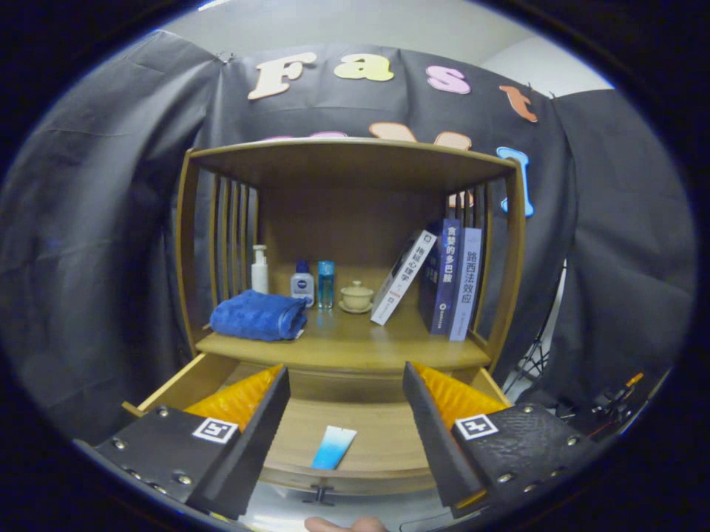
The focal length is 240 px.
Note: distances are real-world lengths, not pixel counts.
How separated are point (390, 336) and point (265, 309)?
0.254 m

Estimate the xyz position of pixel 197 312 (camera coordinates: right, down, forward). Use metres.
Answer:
(-0.287, 0.095, 0.367)

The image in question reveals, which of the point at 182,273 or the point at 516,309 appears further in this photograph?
the point at 516,309

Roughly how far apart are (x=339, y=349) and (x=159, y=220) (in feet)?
2.527

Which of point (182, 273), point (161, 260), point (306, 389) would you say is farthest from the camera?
point (161, 260)

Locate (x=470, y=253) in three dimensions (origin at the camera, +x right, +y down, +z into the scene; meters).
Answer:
(0.212, -0.027, 0.411)

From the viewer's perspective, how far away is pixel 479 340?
404 millimetres

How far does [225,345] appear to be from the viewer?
37.2 centimetres

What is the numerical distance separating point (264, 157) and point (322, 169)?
133 millimetres

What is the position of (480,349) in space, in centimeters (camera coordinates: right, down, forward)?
(24.0, 17.8, 39.1)

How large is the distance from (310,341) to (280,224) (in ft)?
1.313

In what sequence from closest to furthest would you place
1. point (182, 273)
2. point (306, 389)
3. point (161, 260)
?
point (182, 273) → point (306, 389) → point (161, 260)

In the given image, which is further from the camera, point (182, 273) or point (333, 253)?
point (333, 253)

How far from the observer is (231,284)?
0.534 m

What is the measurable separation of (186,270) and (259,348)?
20.4 centimetres

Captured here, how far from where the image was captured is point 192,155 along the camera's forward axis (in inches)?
12.39

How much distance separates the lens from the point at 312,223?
2.174ft

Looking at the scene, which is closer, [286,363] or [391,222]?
[286,363]

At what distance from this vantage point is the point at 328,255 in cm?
67.4

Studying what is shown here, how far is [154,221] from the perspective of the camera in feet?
1.964

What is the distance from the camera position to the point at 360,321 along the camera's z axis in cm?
53.9

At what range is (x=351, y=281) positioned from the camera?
2.235ft

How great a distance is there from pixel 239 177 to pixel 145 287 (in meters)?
0.560
